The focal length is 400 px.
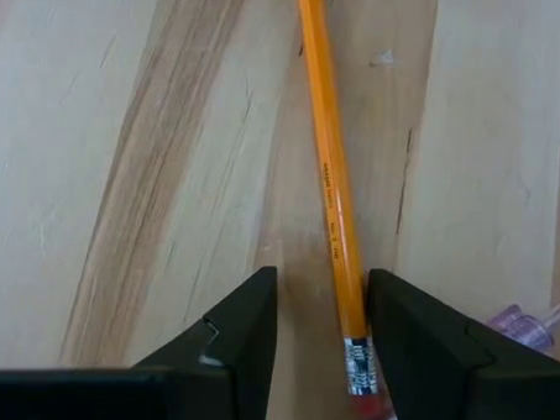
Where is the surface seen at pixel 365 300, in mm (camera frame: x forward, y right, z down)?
(105, 22, 24)

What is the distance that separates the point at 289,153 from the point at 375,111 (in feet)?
0.093

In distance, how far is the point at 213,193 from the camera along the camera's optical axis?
11.2 centimetres

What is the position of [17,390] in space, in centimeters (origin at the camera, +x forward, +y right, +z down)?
(3.4, -2.3, 1.6)

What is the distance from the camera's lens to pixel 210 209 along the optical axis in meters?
0.111

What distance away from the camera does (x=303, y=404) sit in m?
0.104

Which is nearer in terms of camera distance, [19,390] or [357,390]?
[19,390]

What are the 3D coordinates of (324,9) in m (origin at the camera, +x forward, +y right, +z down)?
(0.123, 0.014, -0.062)

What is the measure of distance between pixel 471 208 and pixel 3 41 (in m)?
0.145

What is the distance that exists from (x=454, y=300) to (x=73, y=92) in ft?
0.405

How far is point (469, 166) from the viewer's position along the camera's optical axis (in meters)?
0.115

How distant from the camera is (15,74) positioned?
4.64 inches

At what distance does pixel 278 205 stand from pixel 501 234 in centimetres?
6.3

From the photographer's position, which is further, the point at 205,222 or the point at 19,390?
the point at 205,222

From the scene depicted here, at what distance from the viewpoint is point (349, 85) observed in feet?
0.390

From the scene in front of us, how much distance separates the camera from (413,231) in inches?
4.31

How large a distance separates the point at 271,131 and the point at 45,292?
0.075 meters

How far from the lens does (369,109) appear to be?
0.386 feet

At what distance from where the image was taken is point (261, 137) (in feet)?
0.379

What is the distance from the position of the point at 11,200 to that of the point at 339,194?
90 millimetres
